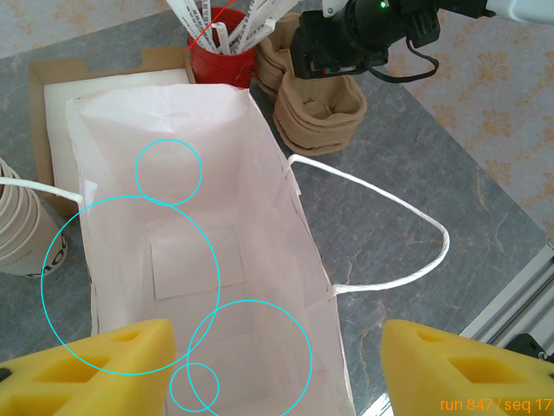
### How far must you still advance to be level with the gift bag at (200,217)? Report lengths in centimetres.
29.4 cm

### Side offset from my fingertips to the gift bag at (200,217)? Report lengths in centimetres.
9.3 cm to the left

